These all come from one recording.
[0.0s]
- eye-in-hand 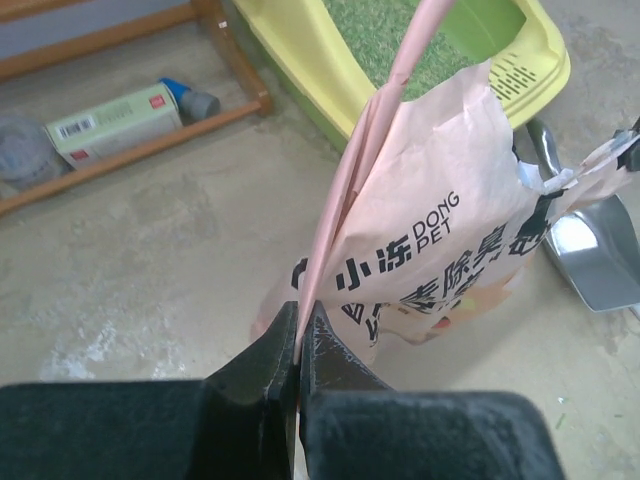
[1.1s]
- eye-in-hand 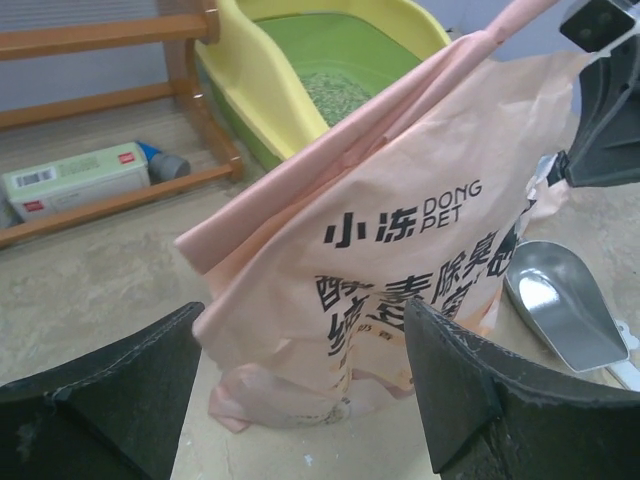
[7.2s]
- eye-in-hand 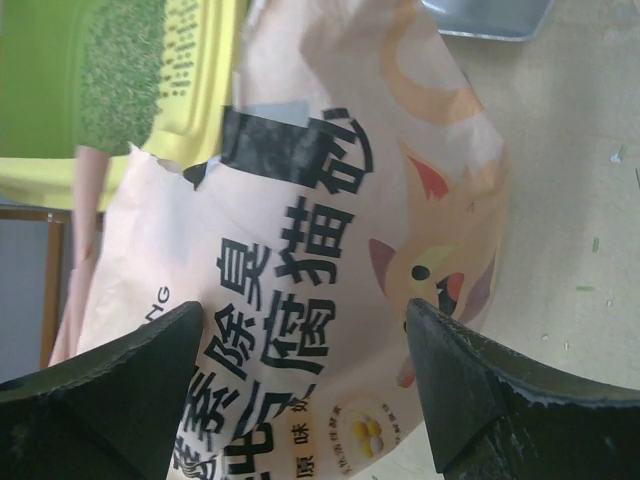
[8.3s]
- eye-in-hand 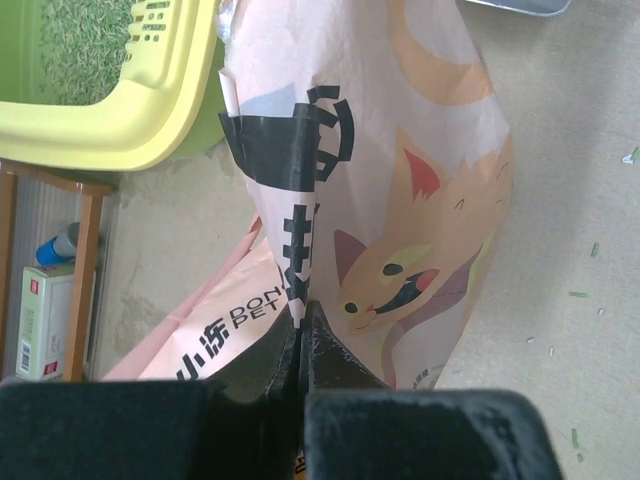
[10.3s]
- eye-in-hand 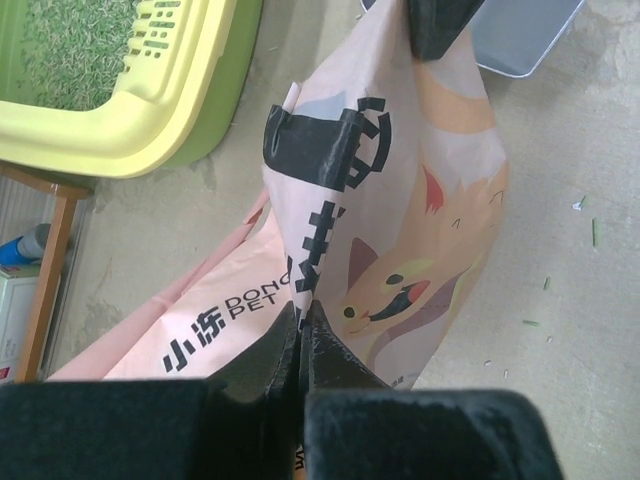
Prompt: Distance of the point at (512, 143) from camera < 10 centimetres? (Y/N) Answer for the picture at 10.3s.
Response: N.

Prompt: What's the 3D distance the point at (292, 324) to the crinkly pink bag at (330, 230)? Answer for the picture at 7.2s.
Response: I'd say 3.3 centimetres.

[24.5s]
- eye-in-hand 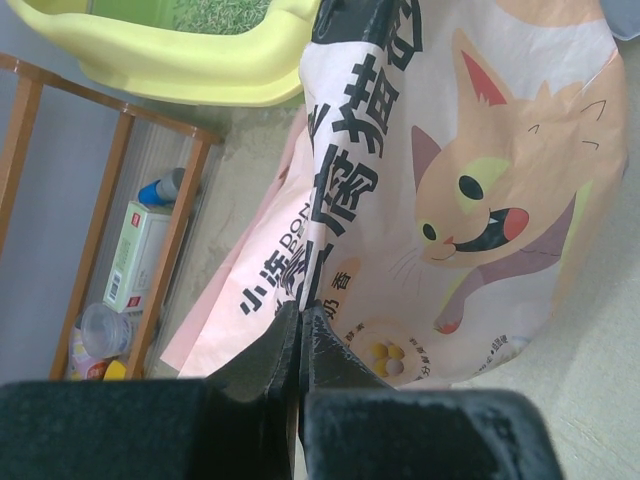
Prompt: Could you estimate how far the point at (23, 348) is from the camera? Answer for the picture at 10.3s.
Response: Estimated at 37.1 centimetres.

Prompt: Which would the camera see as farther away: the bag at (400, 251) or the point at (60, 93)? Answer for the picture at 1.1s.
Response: That would be the point at (60, 93).

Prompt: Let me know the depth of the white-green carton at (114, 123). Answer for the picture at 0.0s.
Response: It's roughly 35.8 centimetres from the lens.

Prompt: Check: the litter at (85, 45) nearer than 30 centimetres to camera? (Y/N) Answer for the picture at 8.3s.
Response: N.

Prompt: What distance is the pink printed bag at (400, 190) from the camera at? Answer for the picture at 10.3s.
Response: Around 13.4 centimetres.

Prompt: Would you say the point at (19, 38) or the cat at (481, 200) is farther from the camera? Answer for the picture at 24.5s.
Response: The point at (19, 38) is the farther one.

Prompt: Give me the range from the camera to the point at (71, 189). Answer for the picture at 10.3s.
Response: Roughly 35.9 centimetres.

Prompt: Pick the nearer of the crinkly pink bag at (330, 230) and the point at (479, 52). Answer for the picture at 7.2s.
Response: The crinkly pink bag at (330, 230) is in front.

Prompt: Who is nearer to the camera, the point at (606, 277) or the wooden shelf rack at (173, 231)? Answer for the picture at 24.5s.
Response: I'd say the point at (606, 277).

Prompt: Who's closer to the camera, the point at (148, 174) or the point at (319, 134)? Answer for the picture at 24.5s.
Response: Should be the point at (319, 134).

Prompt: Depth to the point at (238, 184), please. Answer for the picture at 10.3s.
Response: That's 32.6 centimetres.

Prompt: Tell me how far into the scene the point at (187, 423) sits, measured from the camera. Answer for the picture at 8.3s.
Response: I'd estimate 3.2 centimetres.

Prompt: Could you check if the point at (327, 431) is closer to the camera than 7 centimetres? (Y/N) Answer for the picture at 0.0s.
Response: Y.

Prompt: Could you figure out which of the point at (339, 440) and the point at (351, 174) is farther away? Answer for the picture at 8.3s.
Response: My answer is the point at (351, 174).

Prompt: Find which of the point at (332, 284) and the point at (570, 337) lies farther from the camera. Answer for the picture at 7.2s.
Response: That would be the point at (570, 337).

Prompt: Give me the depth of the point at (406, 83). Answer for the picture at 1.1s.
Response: The point at (406, 83) sits about 11.6 centimetres away.

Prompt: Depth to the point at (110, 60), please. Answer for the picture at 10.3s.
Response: 37.0 centimetres or so.

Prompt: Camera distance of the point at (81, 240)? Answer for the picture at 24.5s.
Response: It's about 51.5 centimetres away.

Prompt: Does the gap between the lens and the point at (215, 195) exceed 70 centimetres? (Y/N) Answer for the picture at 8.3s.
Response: N.

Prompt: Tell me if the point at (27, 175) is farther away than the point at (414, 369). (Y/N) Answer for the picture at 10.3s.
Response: Y.

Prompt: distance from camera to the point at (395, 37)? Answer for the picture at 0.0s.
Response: The point at (395, 37) sits about 49.1 centimetres away.

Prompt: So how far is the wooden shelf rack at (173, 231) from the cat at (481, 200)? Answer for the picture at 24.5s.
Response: The distance is about 32.0 centimetres.

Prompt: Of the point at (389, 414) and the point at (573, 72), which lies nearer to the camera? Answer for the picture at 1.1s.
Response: The point at (573, 72) is closest.

